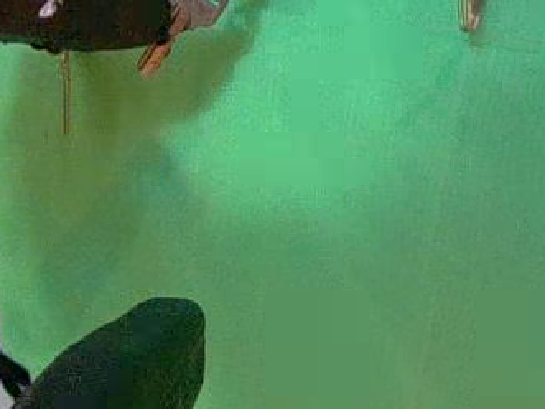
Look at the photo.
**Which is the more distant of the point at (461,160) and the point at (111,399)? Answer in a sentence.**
The point at (461,160) is more distant.

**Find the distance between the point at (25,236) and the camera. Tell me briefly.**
Looks like 14.9 in.

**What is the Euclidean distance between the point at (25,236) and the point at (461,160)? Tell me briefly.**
Estimated: 10.1 in.

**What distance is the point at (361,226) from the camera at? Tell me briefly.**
Looks like 9.4 in.

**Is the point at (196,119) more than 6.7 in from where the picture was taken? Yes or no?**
yes

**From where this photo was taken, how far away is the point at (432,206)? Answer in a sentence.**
The depth is 8.6 in.

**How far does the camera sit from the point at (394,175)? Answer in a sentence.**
The depth is 8.8 in.

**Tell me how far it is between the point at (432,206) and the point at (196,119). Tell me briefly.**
4.1 in

